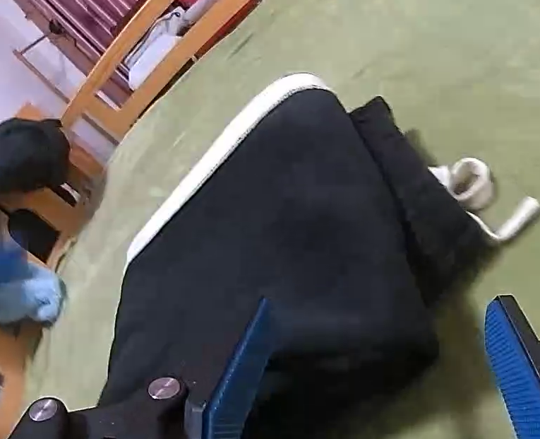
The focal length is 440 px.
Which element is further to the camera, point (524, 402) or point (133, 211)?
point (133, 211)

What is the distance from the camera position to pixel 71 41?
7.975 ft

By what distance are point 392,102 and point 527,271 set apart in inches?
8.55

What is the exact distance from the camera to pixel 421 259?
8.01 inches

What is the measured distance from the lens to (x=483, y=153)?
0.236 m

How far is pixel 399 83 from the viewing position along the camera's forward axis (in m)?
0.363

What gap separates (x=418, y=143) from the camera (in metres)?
0.292

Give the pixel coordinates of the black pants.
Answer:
(300,233)

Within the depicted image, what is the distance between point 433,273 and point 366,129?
10.6 cm

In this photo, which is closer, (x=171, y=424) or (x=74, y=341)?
(x=171, y=424)

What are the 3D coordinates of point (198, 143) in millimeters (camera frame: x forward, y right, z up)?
(739, -126, 128)

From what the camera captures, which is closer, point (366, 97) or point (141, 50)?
point (366, 97)

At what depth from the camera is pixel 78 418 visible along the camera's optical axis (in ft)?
0.258

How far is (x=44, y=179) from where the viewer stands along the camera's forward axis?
1.089 metres

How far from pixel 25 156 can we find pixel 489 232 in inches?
44.68

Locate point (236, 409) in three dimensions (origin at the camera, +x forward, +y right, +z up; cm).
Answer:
(8.6, -0.9, -4.0)

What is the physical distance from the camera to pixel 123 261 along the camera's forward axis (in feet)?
2.301

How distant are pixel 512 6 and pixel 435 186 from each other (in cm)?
22.2
